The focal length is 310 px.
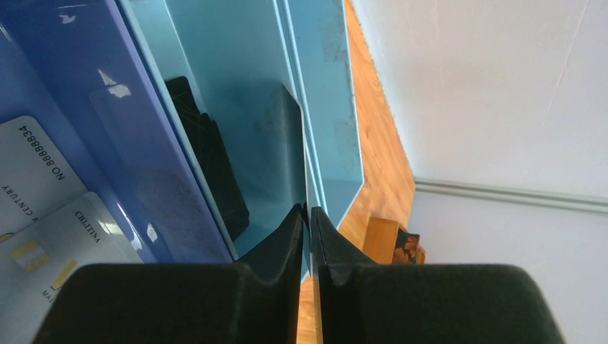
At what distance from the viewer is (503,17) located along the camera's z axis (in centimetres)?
36.0

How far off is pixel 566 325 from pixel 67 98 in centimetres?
85.6

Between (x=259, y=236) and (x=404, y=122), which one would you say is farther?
(x=404, y=122)

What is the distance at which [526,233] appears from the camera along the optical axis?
2.336 feet

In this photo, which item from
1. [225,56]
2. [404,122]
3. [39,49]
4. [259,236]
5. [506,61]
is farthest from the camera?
[404,122]

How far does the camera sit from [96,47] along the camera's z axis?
3.65 inches

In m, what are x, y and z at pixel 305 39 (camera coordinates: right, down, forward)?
(-0.003, -0.096, 0.218)

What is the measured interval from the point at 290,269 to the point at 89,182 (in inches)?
4.54

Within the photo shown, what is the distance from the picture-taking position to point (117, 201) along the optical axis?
0.150 m

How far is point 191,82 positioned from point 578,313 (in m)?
0.820

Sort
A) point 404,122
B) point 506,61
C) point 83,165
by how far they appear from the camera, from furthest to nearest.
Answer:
point 404,122 → point 506,61 → point 83,165

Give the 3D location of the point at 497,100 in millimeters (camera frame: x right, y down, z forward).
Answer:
(300, -119, 488)

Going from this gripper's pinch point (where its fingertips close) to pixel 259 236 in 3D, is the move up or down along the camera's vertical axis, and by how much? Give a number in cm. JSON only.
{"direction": "down", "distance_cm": 2.7}

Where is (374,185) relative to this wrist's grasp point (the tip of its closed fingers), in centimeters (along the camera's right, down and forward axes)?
(11.0, -0.2, 37.2)

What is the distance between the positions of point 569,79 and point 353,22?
30.7cm

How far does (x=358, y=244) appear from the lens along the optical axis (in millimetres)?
481

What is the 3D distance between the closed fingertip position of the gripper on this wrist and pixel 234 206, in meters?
0.088

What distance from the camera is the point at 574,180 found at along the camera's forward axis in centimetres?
63.2

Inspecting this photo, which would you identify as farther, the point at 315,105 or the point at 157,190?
the point at 315,105

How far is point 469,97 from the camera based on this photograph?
50.1 cm

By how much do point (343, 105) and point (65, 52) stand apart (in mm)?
170

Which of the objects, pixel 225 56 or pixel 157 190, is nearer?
pixel 157 190

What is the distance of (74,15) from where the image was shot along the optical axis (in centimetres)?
8.9

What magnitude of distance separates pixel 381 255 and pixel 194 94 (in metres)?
0.389

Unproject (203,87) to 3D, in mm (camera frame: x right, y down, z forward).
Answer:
(-64, -53, 186)

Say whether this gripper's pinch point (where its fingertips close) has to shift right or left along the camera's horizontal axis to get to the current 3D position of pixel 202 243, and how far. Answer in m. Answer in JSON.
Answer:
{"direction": "left", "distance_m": 0.045}

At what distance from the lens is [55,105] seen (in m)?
0.127
